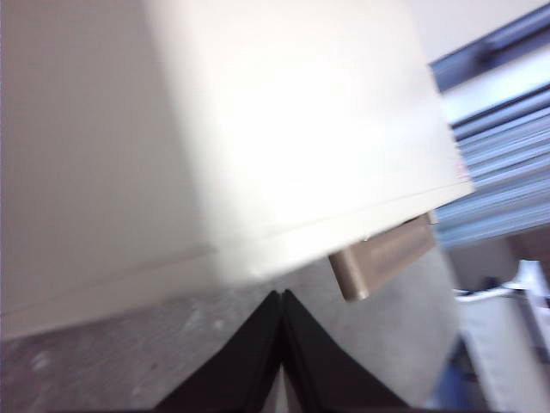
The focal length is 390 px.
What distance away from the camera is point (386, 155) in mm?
181

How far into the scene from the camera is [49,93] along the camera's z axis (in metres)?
0.128

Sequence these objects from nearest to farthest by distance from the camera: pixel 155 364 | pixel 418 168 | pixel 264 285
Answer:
1. pixel 418 168
2. pixel 155 364
3. pixel 264 285

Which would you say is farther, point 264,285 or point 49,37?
point 264,285

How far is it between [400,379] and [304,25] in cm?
57.4

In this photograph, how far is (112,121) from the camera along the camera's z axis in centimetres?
11.4

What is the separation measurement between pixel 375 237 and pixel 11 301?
167 millimetres

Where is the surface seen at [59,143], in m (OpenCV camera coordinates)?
(-0.073, -0.021, 0.129)

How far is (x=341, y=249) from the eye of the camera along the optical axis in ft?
0.573

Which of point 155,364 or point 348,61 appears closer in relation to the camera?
point 348,61

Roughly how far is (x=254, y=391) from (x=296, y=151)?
7.2cm

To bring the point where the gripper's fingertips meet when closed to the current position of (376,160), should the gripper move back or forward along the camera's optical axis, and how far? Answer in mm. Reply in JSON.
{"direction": "forward", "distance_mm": 49}

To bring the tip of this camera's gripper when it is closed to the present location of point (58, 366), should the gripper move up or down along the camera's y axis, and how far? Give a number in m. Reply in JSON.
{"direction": "down", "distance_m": 0.070}

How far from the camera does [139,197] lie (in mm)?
111

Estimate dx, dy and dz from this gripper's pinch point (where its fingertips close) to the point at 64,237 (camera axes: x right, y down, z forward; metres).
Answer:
(-0.075, -0.019, 0.011)

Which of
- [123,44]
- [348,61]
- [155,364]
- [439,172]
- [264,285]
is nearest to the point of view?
[123,44]

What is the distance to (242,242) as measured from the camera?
4.01 inches

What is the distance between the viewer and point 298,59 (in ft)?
0.459

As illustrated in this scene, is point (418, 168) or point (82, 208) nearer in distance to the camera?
point (82, 208)

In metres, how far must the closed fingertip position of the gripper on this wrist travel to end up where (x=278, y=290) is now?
0.314

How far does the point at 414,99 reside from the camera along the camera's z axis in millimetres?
243

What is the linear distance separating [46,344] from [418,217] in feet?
0.826

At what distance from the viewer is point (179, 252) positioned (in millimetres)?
106

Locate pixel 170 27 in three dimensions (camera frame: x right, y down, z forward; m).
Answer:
(-0.029, -0.047, 0.102)

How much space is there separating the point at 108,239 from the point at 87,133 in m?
0.033

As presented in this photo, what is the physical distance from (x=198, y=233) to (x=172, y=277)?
16mm

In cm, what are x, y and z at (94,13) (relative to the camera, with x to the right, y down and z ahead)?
(-5.4, -5.6, 11.3)
